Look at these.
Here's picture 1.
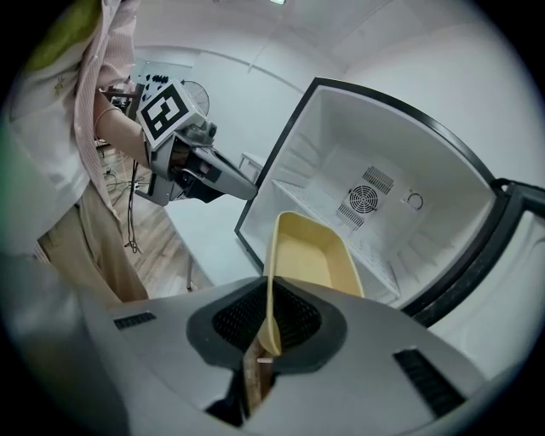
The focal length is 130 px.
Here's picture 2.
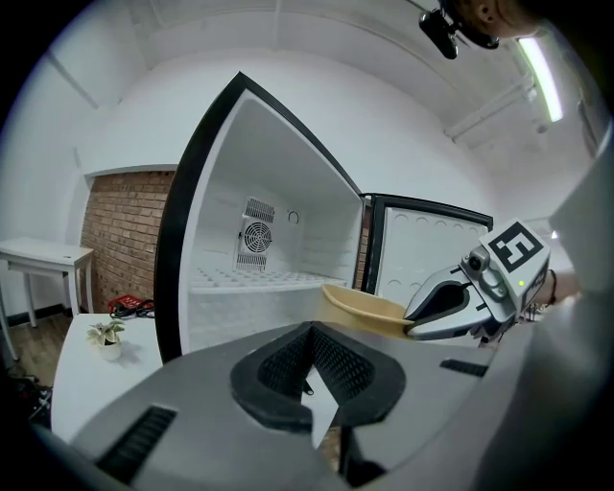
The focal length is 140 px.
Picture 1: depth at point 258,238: 0.38 m.
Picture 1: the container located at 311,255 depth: 0.17 m.
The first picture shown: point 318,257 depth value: 0.18 m.
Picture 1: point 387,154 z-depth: 0.26 m.
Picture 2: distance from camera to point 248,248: 0.36 m.
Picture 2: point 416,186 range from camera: 0.70 m.
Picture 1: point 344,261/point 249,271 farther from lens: Point 249,271.
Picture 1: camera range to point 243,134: 2.36 m.
